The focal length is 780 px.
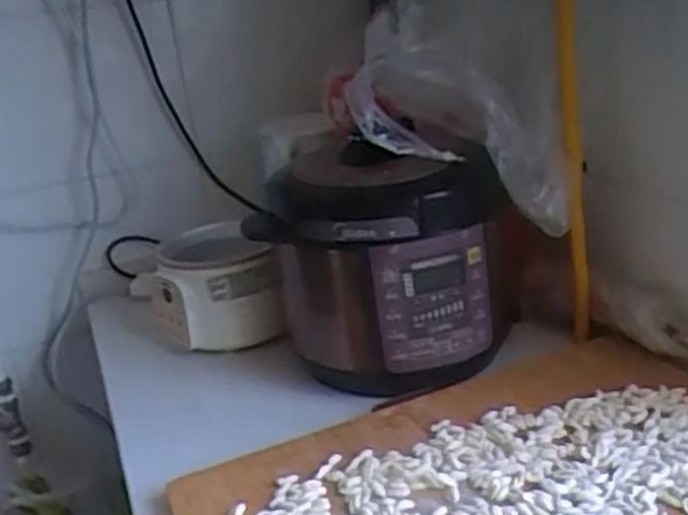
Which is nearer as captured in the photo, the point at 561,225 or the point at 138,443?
the point at 561,225

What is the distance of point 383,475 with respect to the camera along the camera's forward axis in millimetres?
708

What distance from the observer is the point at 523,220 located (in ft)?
2.76

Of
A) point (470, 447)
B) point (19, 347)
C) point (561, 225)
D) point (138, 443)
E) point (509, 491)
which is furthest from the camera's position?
point (19, 347)

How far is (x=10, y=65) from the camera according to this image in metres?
1.13

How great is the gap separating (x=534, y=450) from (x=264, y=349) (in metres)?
0.39

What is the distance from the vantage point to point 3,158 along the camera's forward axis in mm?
1169

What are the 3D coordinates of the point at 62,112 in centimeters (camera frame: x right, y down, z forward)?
(-41.2, -21.3, 117.0)

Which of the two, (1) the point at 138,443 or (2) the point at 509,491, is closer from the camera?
(2) the point at 509,491

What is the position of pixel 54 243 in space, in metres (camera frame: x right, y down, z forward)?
(-0.442, -0.022, 1.223)

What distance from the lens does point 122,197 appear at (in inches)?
48.62

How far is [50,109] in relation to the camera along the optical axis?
45.93 inches

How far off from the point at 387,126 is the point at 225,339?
36.7cm

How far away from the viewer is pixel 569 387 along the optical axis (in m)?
0.81

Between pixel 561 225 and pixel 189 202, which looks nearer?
pixel 561 225

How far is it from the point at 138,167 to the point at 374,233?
58.1cm

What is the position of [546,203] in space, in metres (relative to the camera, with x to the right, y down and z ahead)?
(0.212, -0.056, 0.809)

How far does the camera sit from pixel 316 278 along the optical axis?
89.2 centimetres

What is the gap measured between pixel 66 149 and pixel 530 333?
2.390 feet

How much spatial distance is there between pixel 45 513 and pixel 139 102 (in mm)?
657

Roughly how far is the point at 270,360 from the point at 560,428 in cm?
38.2

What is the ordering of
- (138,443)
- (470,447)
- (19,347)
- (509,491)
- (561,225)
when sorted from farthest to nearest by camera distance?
1. (19,347)
2. (138,443)
3. (561,225)
4. (470,447)
5. (509,491)

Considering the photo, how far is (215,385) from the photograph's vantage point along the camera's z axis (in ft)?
3.46
